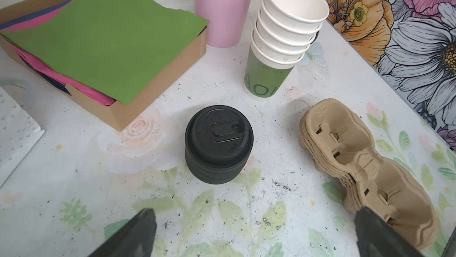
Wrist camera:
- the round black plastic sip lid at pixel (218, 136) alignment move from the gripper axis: left 5 centimeters, down 6 centimeters
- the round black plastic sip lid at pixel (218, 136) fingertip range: 17 centimeters
